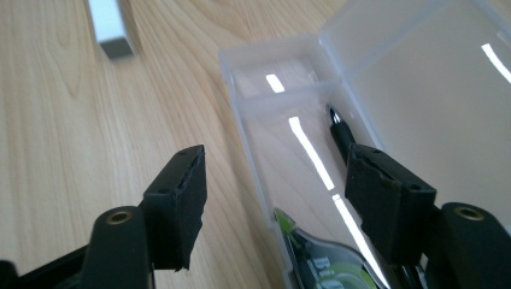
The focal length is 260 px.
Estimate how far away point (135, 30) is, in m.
0.204
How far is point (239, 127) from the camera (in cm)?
17.2
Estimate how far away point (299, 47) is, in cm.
20.4
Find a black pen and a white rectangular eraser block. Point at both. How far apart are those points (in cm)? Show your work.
Black pen: pixel (339, 129), depth ≈ 16.0 cm
White rectangular eraser block: pixel (112, 37), depth ≈ 17.5 cm
Offset across the image ≈ 16.0 cm
Depth offset = 17.5 - 16.0 = 1.5 cm
Total distance = √(offset across the image² + depth offset²) = √(16.0² + 1.5²) = 16.1 cm
